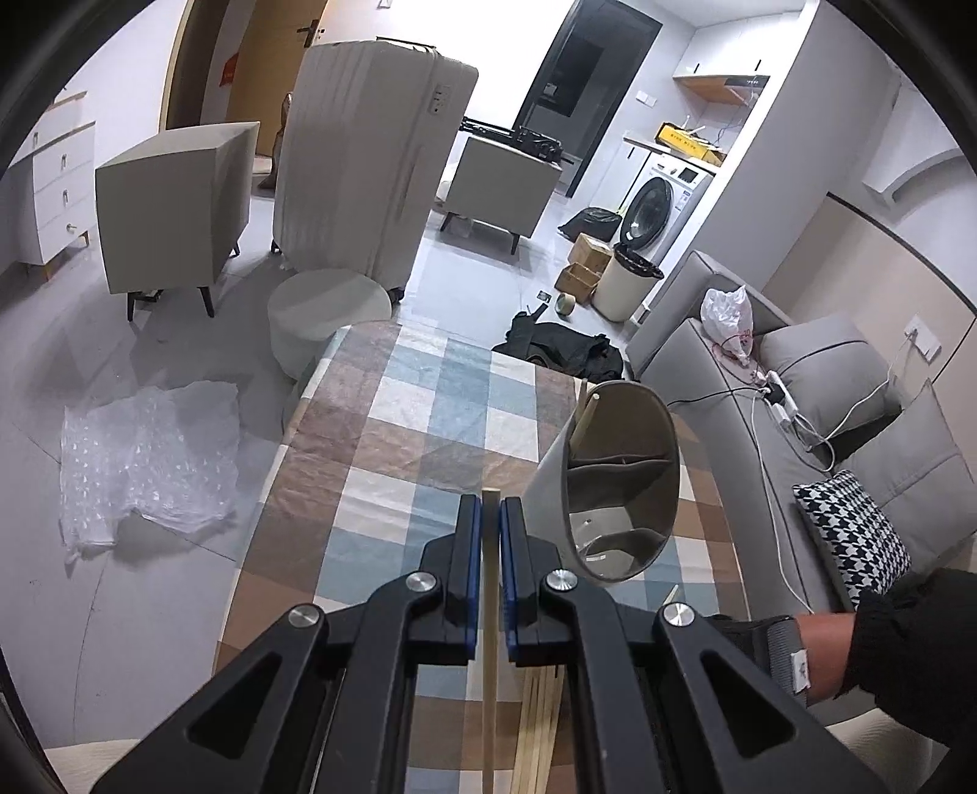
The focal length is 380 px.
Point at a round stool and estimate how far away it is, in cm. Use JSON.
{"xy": [313, 304], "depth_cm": 69.2}
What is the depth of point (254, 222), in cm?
115.4
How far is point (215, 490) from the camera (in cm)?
54.0
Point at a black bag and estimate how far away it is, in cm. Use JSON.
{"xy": [551, 346], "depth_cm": 108.3}
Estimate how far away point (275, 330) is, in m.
0.65
